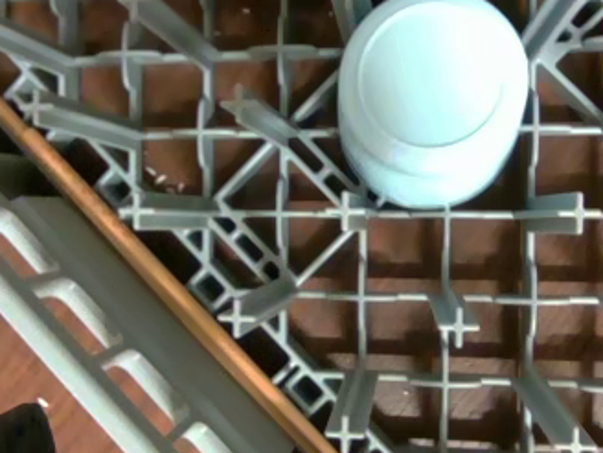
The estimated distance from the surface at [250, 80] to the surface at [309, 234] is eighty millimetres.
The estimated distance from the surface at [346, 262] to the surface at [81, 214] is one hundred twenty-nine millimetres.
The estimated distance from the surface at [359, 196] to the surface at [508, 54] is one hundred twelve millimetres.
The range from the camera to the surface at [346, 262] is two hundred eighty-eight millimetres.
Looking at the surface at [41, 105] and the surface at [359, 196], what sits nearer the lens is the surface at [41, 105].
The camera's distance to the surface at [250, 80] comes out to two hundred ninety millimetres.
